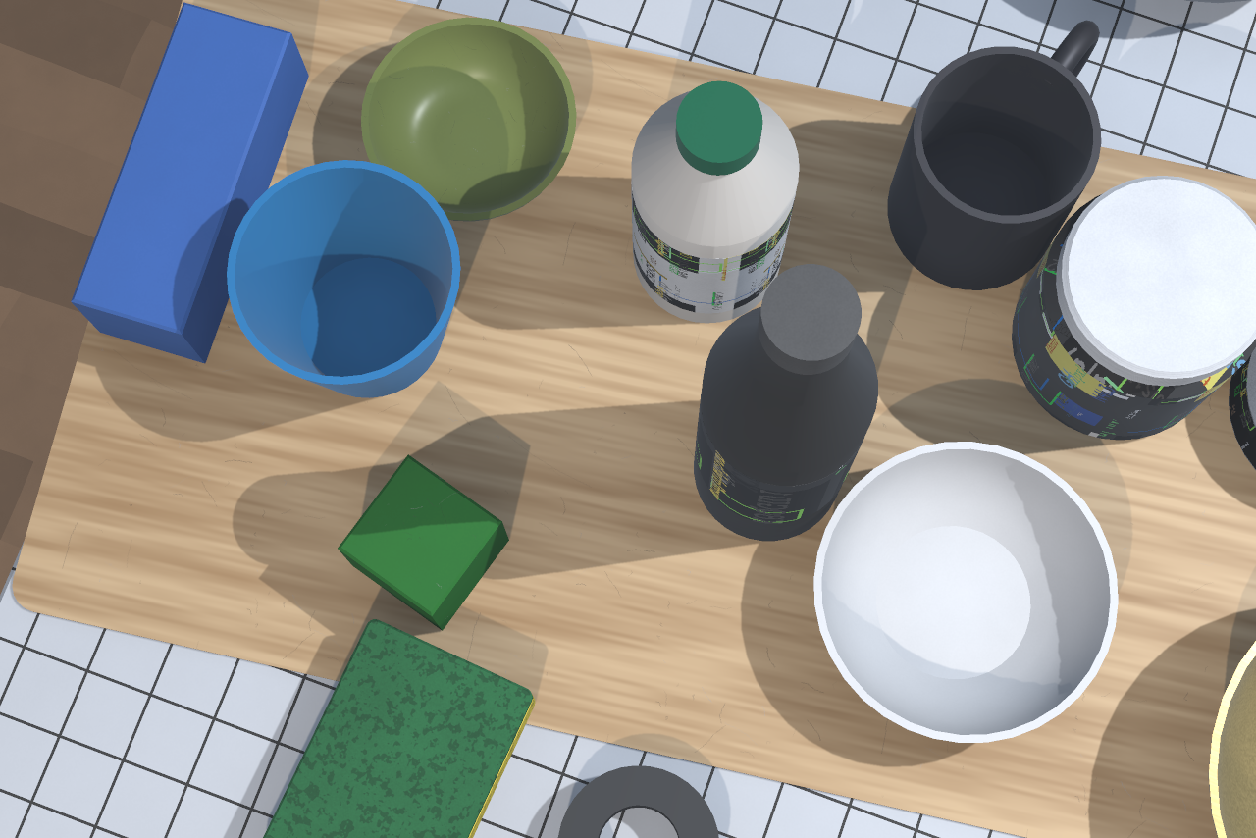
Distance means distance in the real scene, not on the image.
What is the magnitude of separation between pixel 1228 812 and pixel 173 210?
1.531 ft

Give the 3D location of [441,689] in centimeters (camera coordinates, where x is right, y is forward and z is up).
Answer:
(-7.2, 81.0, -10.4)

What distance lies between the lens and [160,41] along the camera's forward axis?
1.594 metres

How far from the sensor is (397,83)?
0.875m

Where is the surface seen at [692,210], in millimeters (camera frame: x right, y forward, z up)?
(23, 757, 75)

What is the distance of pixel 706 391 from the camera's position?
71.7 centimetres

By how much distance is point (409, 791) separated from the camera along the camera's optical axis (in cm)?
80.2

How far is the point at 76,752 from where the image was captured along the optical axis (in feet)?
2.733

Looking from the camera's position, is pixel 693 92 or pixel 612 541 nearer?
pixel 693 92

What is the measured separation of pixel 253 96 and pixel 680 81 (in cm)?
17.9

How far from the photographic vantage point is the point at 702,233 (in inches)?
30.05

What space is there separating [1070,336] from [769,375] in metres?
0.172

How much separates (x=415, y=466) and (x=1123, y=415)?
272 millimetres

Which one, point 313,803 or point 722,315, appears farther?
point 722,315

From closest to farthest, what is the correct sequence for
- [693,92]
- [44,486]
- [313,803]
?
1. [693,92]
2. [313,803]
3. [44,486]

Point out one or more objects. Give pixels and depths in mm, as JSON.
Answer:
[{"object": "bowl", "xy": [471, 116], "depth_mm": 885}, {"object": "cube", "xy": [425, 542], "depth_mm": 804}]

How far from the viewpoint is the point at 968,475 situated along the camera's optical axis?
83.2cm

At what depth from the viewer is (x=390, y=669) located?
0.812 m
